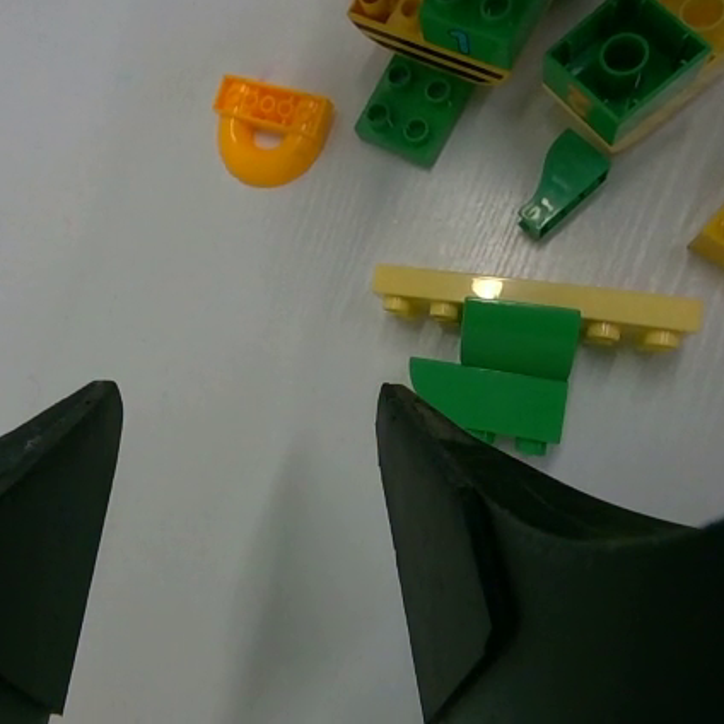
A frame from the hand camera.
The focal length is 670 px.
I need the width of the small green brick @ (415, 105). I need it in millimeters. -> Looks like 33 millimeters.
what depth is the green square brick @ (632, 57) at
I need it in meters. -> The camera is 0.196 meters from the green square brick @ (632, 57).
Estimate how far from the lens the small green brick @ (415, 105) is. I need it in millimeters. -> Estimated at 245 millimeters.
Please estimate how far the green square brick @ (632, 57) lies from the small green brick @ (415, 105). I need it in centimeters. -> I'd say 7.3 centimeters.
